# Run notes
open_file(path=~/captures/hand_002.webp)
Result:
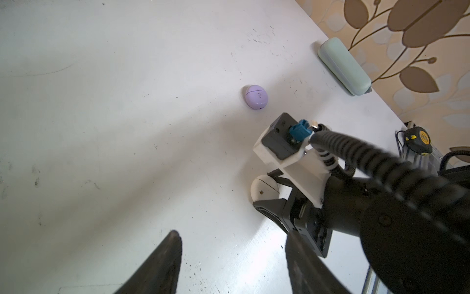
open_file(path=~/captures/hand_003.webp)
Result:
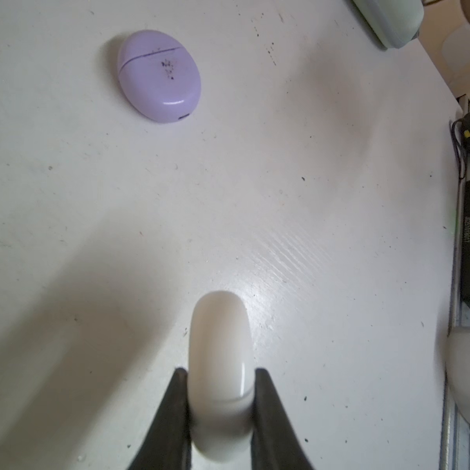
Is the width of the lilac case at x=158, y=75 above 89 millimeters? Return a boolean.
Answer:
false
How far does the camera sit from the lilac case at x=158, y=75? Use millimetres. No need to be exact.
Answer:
145 millimeters
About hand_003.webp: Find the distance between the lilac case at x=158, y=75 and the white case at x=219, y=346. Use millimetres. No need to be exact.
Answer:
136 millimeters
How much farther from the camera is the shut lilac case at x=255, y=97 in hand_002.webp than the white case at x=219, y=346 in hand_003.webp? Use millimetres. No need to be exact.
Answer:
246 millimeters
